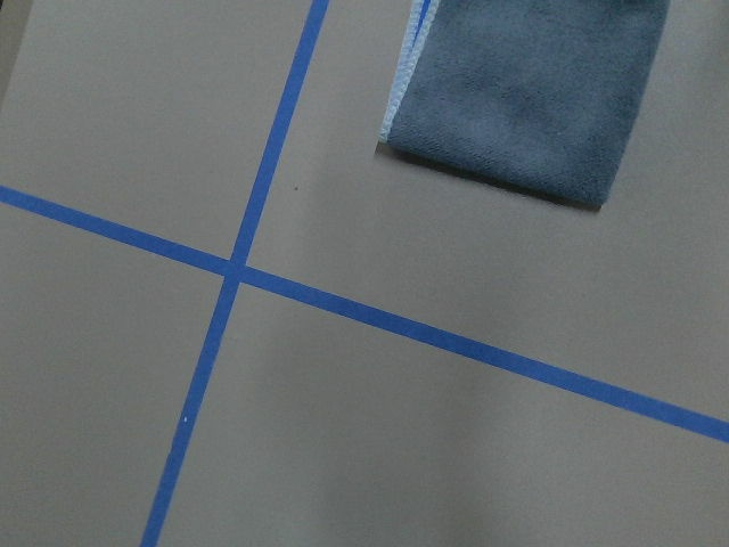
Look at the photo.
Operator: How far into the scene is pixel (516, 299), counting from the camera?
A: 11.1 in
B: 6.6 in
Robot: A
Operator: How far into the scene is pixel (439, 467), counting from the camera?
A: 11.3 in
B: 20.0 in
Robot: A
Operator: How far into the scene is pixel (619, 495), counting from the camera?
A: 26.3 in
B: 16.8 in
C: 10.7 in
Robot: C
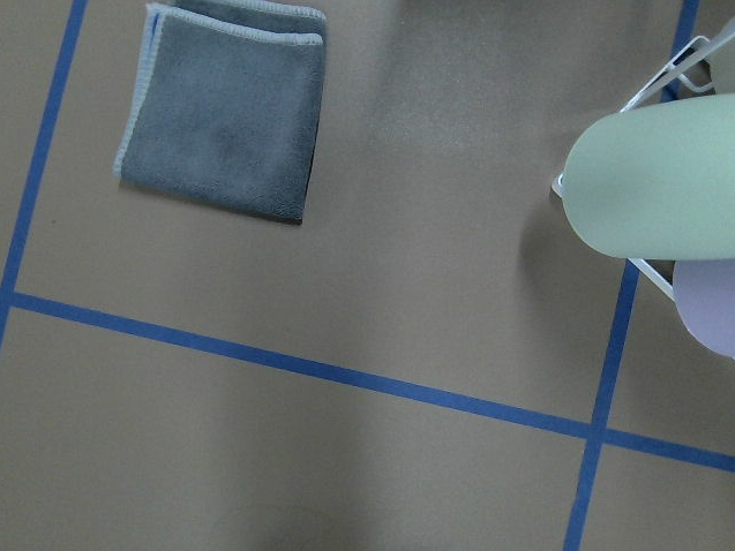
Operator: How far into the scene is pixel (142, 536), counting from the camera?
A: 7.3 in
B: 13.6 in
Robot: B
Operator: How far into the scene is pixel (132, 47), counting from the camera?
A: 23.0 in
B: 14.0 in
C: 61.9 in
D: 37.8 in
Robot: B
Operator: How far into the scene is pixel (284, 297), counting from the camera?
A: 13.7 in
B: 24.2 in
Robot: A
